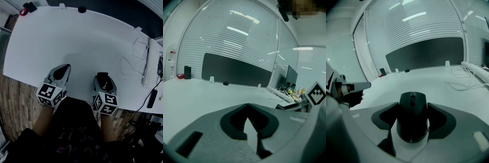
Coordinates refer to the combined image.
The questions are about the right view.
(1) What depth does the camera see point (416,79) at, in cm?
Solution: about 30.0 cm
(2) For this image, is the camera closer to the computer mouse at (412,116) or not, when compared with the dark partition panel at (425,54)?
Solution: yes
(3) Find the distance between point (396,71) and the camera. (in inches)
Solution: about 22.7 in
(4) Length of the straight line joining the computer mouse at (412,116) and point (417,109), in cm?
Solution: about 1.7 cm
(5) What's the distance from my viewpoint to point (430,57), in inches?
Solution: about 13.7 in
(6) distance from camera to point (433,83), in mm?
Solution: about 214 mm
